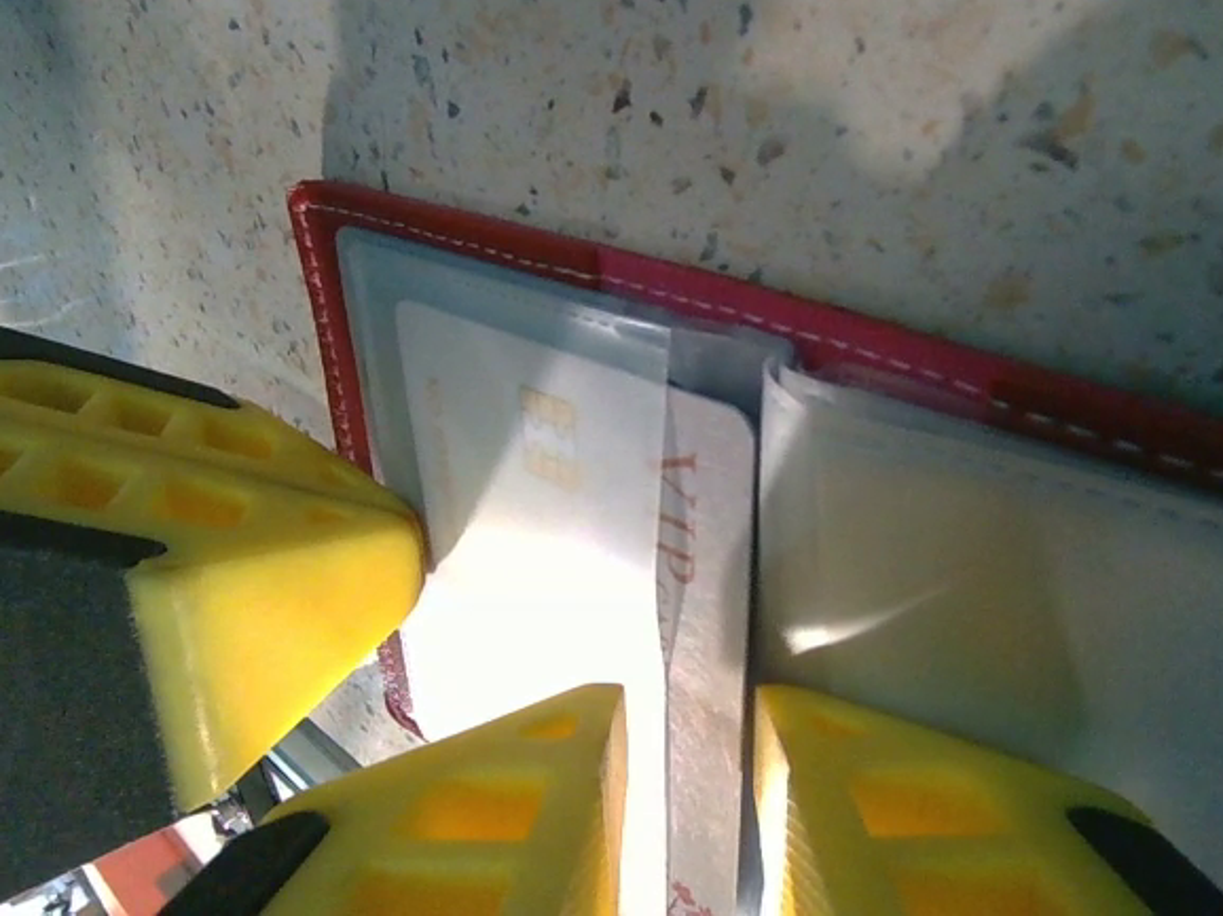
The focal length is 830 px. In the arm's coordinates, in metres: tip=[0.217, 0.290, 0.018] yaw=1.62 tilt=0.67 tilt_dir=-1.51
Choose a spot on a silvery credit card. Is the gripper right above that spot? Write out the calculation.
Silvery credit card: pixel (707, 538)
Going straight down, the gripper lands at: (708, 708)
Error right in the image ~ -0.001 m
Error up in the image ~ 0.023 m
Image right, in the arm's axes = (cos(yaw), sin(yaw)) = (cos(1.62), sin(1.62)) = (-0.049, 0.999)
Image up, in the arm's axes = (-sin(yaw), cos(yaw)) = (-0.999, -0.049)
Move = error right * image right + error up * image up = -0.001 * (-0.049, 0.999) + 0.023 * (-0.999, -0.049) = (-0.023, -0.002) m
New position = tip + move = (0.217, 0.290) + (-0.023, -0.002) = (0.194, 0.288) m
Distance to move = sqrt((-0.023)**2 + (-0.002)**2) = 0.023 m
Lined up (within 0.02 m)? 0.023 >= 0.02, so no
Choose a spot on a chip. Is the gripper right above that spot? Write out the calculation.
Chip: pixel (538, 464)
Going straight down, the gripper lands at: (708, 708)
Error right in the image ~ -0.026 m
Error up in the image ~ 0.023 m
Image right, in the arm's axes = (cos(yaw), sin(yaw)) = (cos(1.62), sin(1.62)) = (-0.049, 0.999)
Image up, in the arm's axes = (-sin(yaw), cos(yaw)) = (-0.999, -0.049)
Move = error right * image right + error up * image up = -0.026 * (-0.049, 0.999) + 0.023 * (-0.999, -0.049) = (-0.022, -0.027) m
New position = tip + move = (0.217, 0.290) + (-0.022, -0.027) = (0.195, 0.263) m
Distance to move = sqrt((-0.022)**2 + (-0.027)**2) = 0.035 m
Lined up (within 0.02 m)? 0.035 >= 0.02, so no
